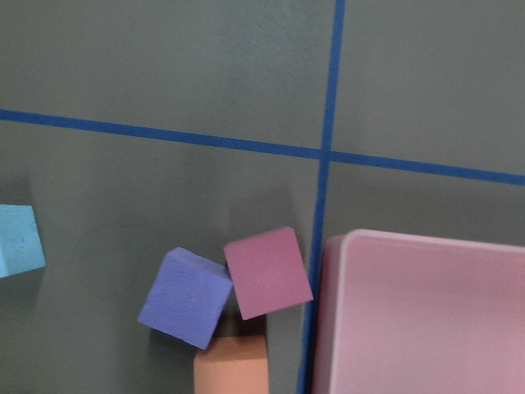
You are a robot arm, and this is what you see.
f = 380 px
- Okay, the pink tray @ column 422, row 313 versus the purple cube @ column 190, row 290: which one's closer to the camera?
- The purple cube
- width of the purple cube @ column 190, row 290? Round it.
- Approximately 6cm
